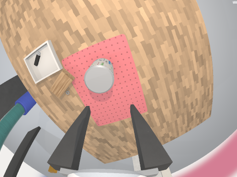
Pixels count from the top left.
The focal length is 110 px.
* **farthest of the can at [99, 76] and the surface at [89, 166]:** the surface at [89, 166]
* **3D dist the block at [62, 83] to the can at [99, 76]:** 17.3 cm
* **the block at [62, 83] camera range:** 33.3 cm
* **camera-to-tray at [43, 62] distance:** 31.9 cm
